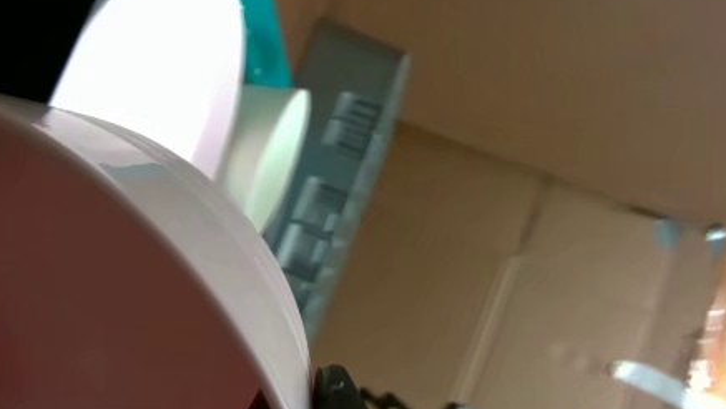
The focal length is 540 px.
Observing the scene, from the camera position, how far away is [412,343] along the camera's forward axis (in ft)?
3.45

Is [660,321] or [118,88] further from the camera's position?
[660,321]

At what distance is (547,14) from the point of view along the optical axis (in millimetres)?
693

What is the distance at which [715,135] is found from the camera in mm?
829

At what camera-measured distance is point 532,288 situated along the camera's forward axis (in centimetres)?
105.2

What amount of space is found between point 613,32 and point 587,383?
0.64m

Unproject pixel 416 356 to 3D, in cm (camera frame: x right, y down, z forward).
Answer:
(9.8, 28.9, 104.6)

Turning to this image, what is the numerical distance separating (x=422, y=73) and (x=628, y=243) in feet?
1.65

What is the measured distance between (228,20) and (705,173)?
3.027 ft

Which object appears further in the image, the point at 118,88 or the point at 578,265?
the point at 578,265

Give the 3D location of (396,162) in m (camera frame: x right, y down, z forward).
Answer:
(0.064, -0.086, 1.108)

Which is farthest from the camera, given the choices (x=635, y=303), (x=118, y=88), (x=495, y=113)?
(x=635, y=303)

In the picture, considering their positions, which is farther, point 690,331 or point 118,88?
point 690,331

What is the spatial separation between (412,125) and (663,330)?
590 mm

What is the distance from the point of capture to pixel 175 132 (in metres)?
0.29

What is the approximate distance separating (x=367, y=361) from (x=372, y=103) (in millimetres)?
634

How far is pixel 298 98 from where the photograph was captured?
35.4 cm

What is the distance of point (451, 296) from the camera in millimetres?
1060

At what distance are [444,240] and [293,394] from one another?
3.358 feet

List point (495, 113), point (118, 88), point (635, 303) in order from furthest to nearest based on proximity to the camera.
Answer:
point (635, 303) > point (495, 113) > point (118, 88)

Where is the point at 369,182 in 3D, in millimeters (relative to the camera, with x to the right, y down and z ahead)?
(5, -24, 571)

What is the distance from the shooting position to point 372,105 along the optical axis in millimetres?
561

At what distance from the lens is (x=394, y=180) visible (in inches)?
43.35
